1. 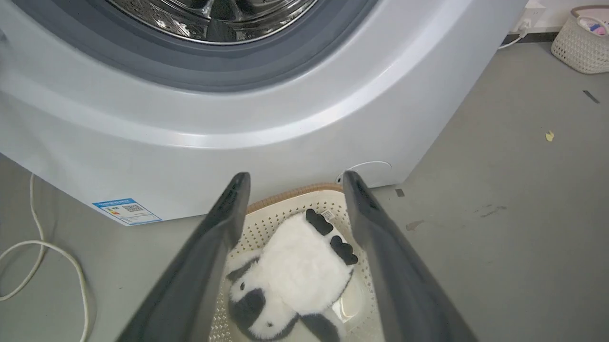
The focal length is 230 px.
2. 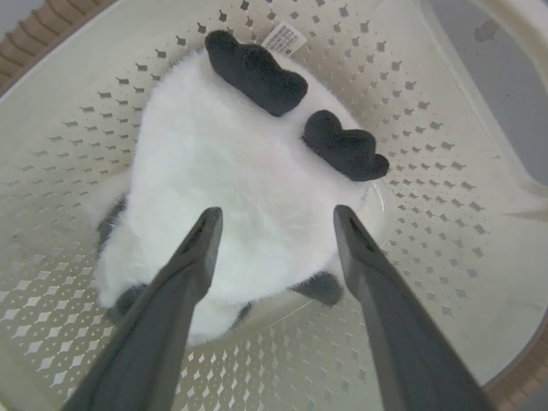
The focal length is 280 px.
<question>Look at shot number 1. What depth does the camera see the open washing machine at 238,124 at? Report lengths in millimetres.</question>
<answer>315</answer>
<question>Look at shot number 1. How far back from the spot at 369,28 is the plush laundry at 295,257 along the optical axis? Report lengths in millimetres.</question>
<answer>108</answer>
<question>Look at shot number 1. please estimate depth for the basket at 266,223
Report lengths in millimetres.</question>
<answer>405</answer>
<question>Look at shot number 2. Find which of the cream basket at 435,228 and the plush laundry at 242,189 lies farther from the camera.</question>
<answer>cream basket</answer>
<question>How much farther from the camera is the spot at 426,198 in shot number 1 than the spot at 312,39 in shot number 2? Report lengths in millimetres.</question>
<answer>367</answer>
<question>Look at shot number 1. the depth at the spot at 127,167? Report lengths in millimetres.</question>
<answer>325</answer>
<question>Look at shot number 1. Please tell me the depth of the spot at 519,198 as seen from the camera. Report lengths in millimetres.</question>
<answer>523</answer>
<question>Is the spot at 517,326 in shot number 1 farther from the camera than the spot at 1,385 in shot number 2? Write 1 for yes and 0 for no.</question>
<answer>1</answer>
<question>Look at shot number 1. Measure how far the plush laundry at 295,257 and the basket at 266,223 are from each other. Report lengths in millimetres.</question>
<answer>86</answer>
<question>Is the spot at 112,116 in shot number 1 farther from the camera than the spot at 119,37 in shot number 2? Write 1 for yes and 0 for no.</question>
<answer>1</answer>
